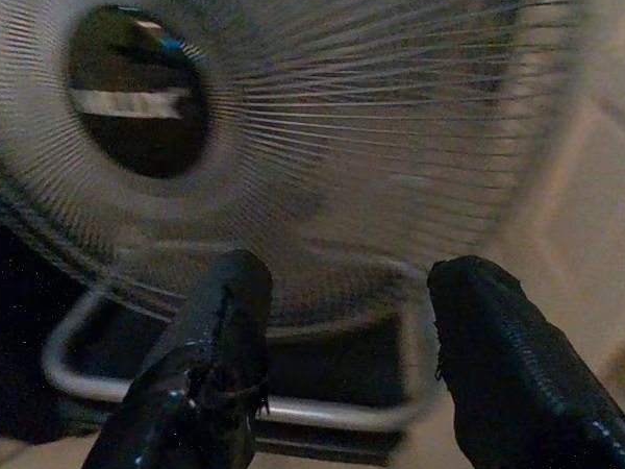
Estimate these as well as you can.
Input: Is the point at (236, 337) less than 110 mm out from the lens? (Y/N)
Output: Y.
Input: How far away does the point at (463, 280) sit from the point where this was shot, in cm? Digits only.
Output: 8.4
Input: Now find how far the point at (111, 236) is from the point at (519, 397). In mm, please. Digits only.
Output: 305
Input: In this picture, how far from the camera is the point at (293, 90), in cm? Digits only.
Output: 20.6
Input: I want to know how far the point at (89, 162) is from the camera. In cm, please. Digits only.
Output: 26.1
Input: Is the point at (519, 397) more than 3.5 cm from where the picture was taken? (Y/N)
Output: Y.
